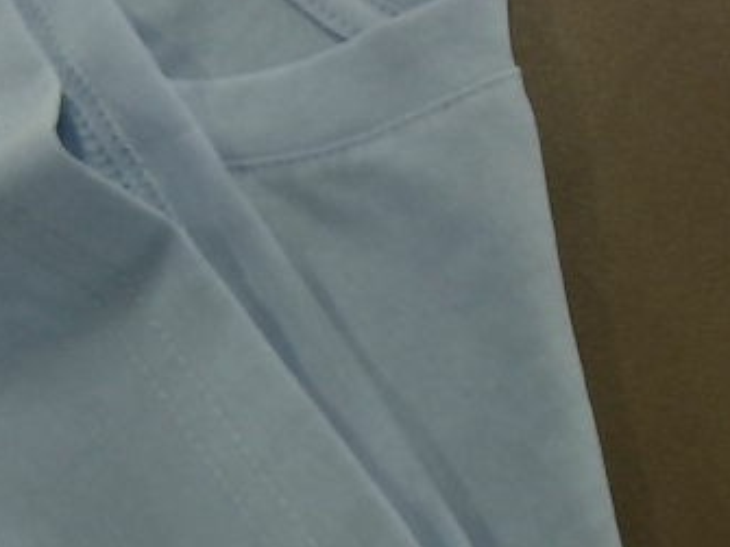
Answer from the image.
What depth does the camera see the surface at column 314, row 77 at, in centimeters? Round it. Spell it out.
eighteen centimetres
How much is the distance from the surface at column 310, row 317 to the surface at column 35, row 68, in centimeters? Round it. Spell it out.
seven centimetres
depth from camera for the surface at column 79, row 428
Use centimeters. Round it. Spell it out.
seventeen centimetres
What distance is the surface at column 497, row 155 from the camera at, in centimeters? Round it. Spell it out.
seventeen centimetres
